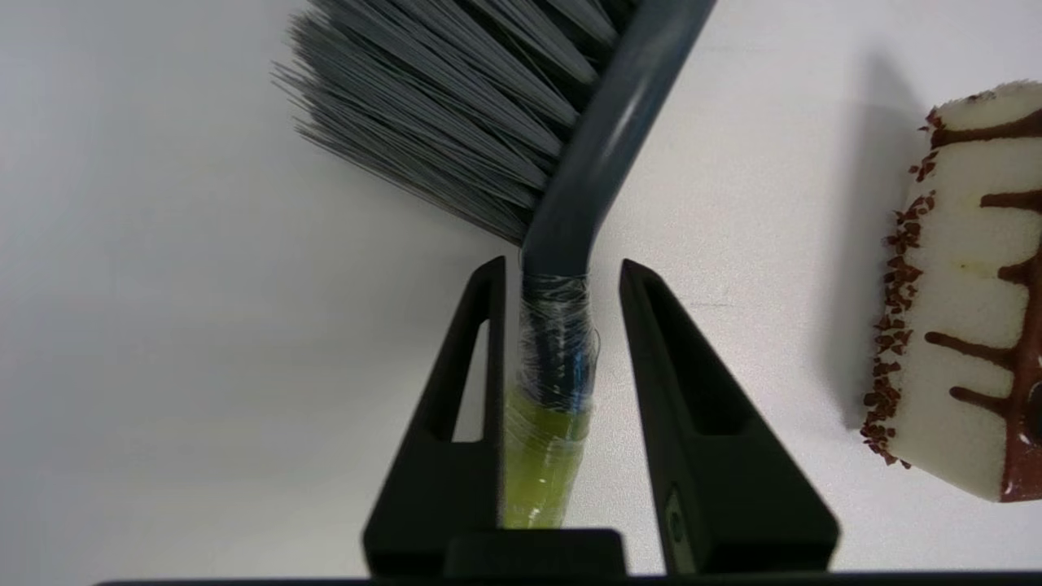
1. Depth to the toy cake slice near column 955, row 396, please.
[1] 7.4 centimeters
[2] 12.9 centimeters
[2]
